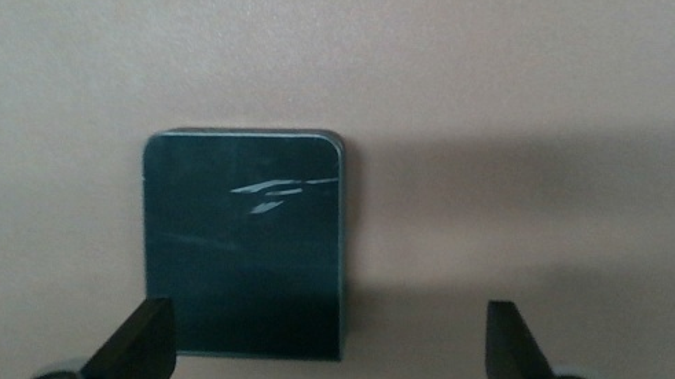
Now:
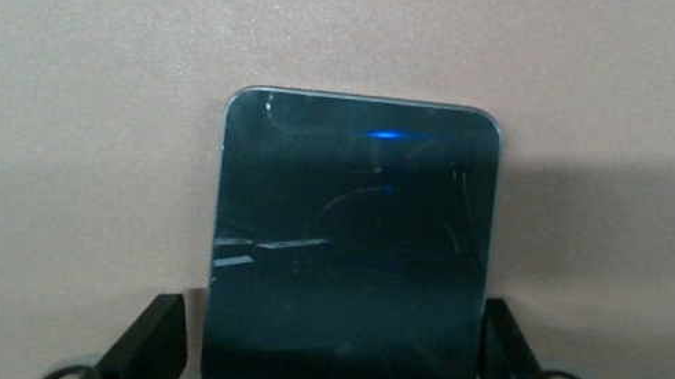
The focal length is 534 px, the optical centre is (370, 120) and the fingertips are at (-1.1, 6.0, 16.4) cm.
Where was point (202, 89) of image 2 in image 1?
[127, 130]
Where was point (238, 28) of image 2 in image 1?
[147, 81]
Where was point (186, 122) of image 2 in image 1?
[118, 156]
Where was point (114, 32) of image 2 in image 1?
[54, 90]
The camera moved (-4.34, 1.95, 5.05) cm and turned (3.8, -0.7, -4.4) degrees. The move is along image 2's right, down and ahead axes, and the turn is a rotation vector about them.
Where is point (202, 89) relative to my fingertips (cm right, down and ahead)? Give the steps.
Match in image 1: (127, 130)
Lens distortion: small
With the camera's turn undone = (127, 130) rotated by (-3.8, 0.7, 4.4) degrees = (133, 147)
Parallax in x = 133 - 202 = -69 px
Pixels from centre = 133 - 370 = -237 px
Depth = (focal length × move right - pixels from centre × move ahead) / parallax = (534 × (-4.34) - (-237) × 5.05) / (-69) = (-2317.56 - (-1196.85)) / (-69) = -1120.71 / (-69) = 16.2 cm
Right of the camera = (x - centre x) × depth / focal length = (202 - 370) × 16.2 / 534 = -5.1 cm
Down from the camera = (y - centre y) × depth / focal length = (89 - 120) × 16.2 / 534 = -0.9 cm
From the fingertips = (right, down, depth) - fingertips = (-5.1, -0.9, 16.2) - (-1.1, 6.0, 16.4) = (-4.0, -6.9, -0.2) cm
If I closed now, would that point be between the fingertips? no
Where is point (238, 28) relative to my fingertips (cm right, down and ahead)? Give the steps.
Match in image 1: (147, 81)
Lens distortion: small
With the camera's turn undone = (147, 81) rotated by (-3.8, 0.7, 4.4) degrees = (158, 100)
Parallax in x = 158 - 238 = -80 px
Pixels from centre = 158 - 370 = -212 px
Depth = (focal length × move right - pixels from centre × move ahead) / parallax = (534 × (-4.34) - (-212) × 5.05) / (-80) = (-2317.56 - (-1070.6)) / (-80) = -1246.96 / (-80) = 15.6 cm
Right of the camera = (x - centre x) × depth / focal length = (238 - 370) × 15.6 / 534 = -3.9 cm
Down from the camera = (y - centre y) × depth / focal length = (28 - 120) × 15.6 / 534 = -2.7 cm
From the fingertips = (right, down, depth) - fingertips = (-3.9, -2.7, 15.6) - (-1.1, 6.0, 16.4) = (-2.8, -8.7, -0.8) cm
If I closed now, would that point be between the fingertips? no
